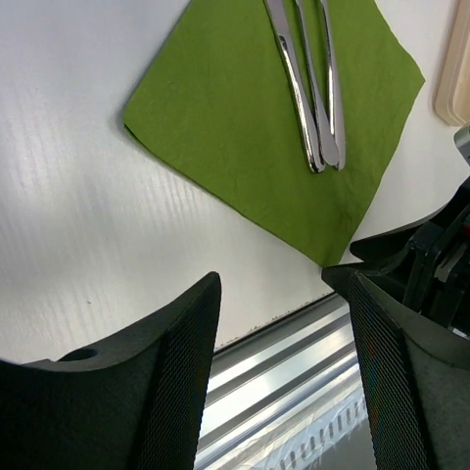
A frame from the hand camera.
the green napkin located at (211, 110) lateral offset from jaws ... left by 4.3 centimeters
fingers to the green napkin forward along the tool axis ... 12.1 centimeters
